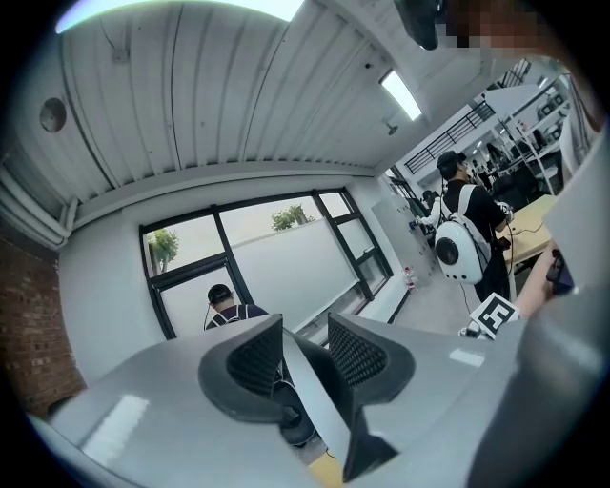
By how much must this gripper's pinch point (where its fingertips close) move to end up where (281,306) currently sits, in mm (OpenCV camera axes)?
(-267, 681, 1500)

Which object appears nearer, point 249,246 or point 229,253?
point 229,253

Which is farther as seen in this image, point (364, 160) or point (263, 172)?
point (364, 160)

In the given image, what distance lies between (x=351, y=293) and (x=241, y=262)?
5.608 feet

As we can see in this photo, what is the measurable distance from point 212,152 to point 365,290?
2849 millimetres

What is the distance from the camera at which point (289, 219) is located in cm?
212.9

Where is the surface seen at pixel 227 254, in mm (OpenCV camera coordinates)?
(-840, 107, 1477)

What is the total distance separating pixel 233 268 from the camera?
1.458 m

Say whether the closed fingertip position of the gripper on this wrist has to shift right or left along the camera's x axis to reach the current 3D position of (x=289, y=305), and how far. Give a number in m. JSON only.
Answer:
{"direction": "left", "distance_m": 0.181}

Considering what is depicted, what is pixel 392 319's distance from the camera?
1882 mm

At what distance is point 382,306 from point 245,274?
6.576ft

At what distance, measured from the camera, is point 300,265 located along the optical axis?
193.0cm

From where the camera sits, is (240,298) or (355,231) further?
(355,231)

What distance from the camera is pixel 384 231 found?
2.582 meters

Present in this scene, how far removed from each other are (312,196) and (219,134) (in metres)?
1.739

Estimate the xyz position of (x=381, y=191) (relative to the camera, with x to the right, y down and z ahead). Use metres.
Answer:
(2.058, -1.406, 3.402)

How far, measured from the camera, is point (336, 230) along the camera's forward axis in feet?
7.919

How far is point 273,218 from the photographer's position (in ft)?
6.598

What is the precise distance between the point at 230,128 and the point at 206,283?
159.5 centimetres

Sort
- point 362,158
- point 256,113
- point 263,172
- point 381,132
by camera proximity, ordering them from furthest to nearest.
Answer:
1. point 362,158
2. point 381,132
3. point 263,172
4. point 256,113

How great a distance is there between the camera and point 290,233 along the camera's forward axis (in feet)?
6.688

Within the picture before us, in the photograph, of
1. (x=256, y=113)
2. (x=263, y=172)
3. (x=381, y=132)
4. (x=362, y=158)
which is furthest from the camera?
(x=362, y=158)

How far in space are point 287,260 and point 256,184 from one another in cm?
107.2

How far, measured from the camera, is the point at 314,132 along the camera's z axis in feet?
5.306

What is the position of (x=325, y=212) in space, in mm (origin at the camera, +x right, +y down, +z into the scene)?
(380, -561, 2451)

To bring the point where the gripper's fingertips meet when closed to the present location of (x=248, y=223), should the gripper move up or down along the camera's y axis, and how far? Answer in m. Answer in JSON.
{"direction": "up", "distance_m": 0.326}

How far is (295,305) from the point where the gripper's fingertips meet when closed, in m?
1.736
